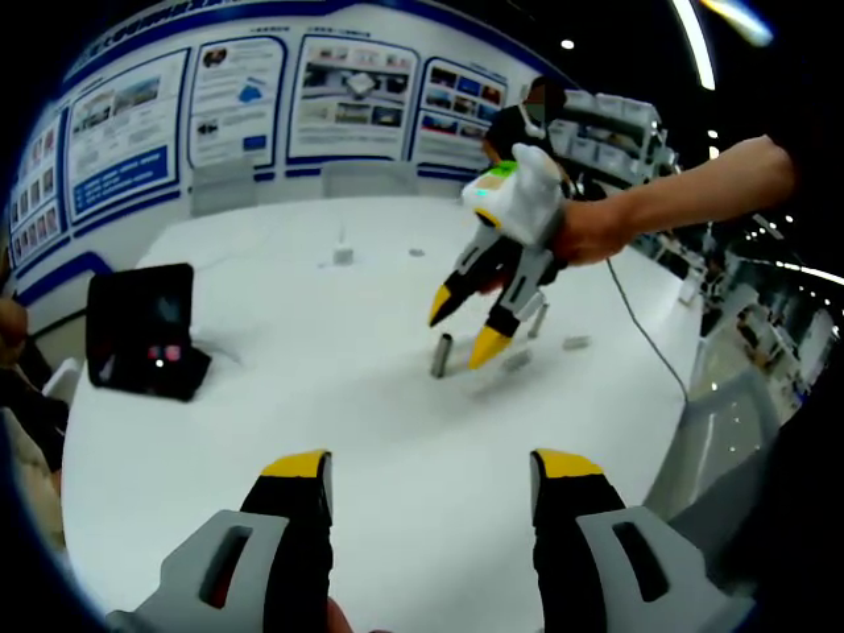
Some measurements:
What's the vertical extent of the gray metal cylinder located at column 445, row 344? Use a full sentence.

As it sits, the gray metal cylinder located at column 445, row 344 is 0.054 meters tall.

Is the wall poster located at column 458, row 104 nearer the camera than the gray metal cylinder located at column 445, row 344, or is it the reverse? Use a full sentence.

When the wall poster located at column 458, row 104 and the gray metal cylinder located at column 445, row 344 are compared by distance to the camera, the closer is the gray metal cylinder.

